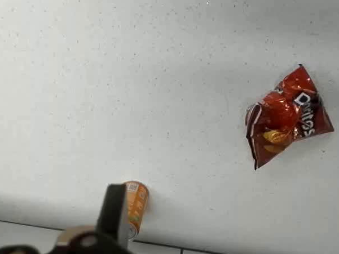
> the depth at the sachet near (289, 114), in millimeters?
~591mm.
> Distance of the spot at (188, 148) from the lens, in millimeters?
~690mm.
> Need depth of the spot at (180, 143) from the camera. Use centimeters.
~68.7cm.
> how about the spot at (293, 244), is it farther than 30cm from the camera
Yes.
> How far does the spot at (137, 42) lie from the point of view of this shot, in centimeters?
~61.1cm.
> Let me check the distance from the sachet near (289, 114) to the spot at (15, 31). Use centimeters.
~42.5cm.
